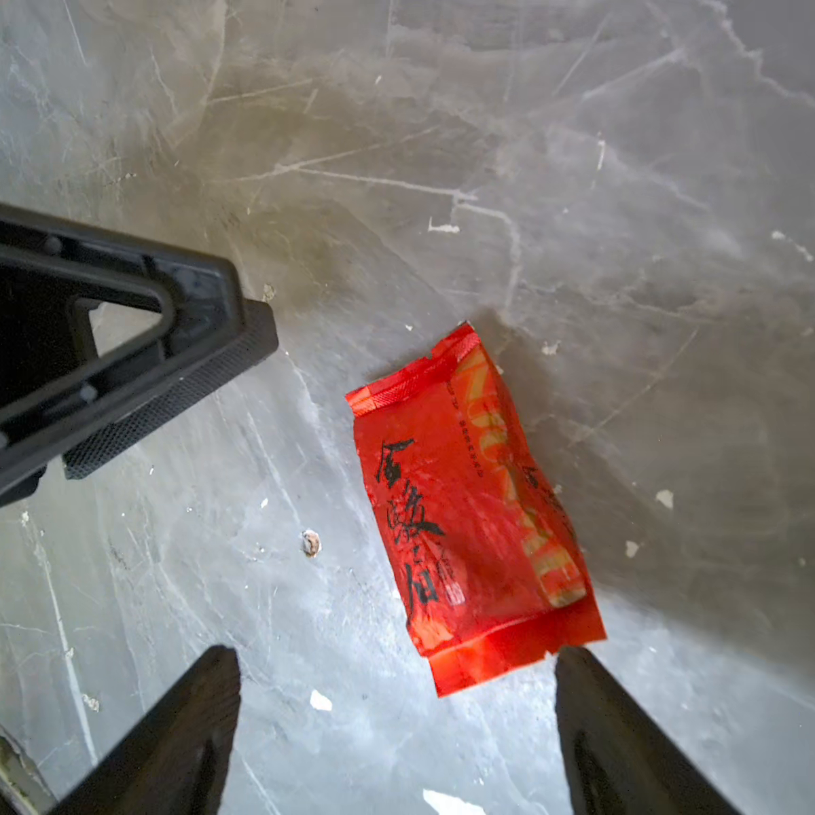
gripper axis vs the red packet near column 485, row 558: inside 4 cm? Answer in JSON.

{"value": true}

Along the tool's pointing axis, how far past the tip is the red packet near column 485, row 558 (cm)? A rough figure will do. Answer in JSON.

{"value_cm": 4}

